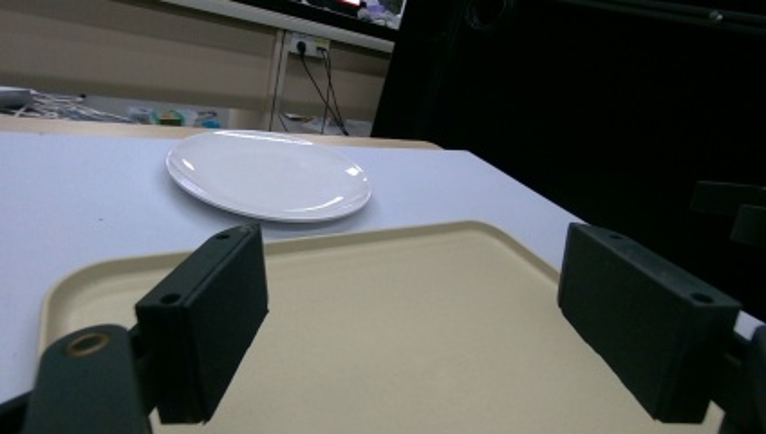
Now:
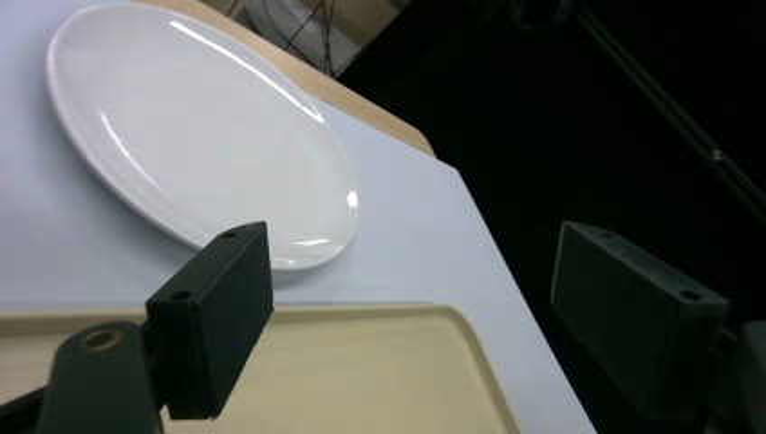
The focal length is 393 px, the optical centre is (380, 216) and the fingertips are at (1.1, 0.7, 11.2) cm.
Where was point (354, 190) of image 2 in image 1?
[365, 175]
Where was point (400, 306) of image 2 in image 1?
[422, 224]
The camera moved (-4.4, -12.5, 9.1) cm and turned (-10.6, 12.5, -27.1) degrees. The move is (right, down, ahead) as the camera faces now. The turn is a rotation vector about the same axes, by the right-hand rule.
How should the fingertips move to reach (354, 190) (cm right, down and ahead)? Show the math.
Same point in image 1: (365, 175)
Lens distortion: small
Corrected for the turn = (365, 175) rotated by (10.6, -12.5, 27.1) degrees = (318, 76)
Parallax in y = 76 − 190 = -114 px
Pixels from centre = 76 − 216 = -140 px
Depth = (focal length × move down − pixels from centre × move ahead) / parallax = (393 × (-12.5) − (-140) × 9.1) / (-114) = (-4912.5 − (-1274)) / (-114) = -3638.5 / (-114) = 31.9 cm
Right of the camera = (x − centre x) × depth / focal length = (354 − 380) × 31.9 / 393 = -2.1 cm
Down from the camera = (y − centre y) × depth / focal length = (190 − 216) × 31.9 / 393 = -2.1 cm
Offset = (right, down, depth) − fingertips = (-2.1, -2.1, 31.9) − (1.1, 0.7, 11.2) = (-3.2, -2.8, 20.7) cm
Would closing now pinch that exact spot? no
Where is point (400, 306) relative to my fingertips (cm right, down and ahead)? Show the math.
Same point in image 1: (422, 224)
Lens distortion: small
Corrected for the turn = (422, 224) rotated by (10.6, -12.5, 27.1) degrees = (348, 152)
Parallax in y = 152 − 306 = -154 px
Pixels from centre = 152 − 216 = -64 px
Depth = (focal length × move down − pixels from centre × move ahead) / parallax = (393 × (-12.5) − (-64) × 9.1) / (-154) = (-4912.5 − (-582.4)) / (-154) = -4330.1 / (-154) = 28.1 cm
Right of the camera = (x − centre x) × depth / focal length = (400 − 380) × 28.1 / 393 = 1.4 cm
Down from the camera = (y − centre y) × depth / focal length = (306 − 216) × 28.1 / 393 = 6.4 cm
Offset = (right, down, depth) − fingertips = (1.4, 6.4, 28.1) − (1.1, 0.7, 11.2) = (0.3, 5.7, 16.9) cm
Would closing now pinch that exact spot? no
